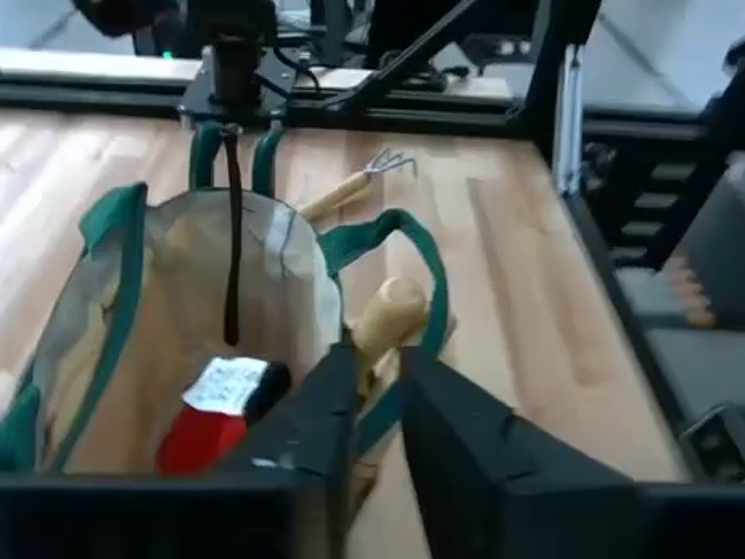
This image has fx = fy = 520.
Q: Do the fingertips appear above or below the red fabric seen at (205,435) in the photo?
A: The fingertips appear above the red fabric seen at (205,435) in the photo.
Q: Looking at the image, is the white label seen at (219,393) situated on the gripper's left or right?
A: The answer is left.
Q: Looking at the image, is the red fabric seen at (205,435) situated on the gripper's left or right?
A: The answer is left.
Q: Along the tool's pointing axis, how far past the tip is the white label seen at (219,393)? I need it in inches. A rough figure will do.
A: 4 inches from the fingertips.
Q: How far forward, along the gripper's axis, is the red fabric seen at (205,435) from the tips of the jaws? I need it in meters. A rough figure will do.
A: I'd say 0.08 meters.
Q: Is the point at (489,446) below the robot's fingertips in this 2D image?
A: Yes.
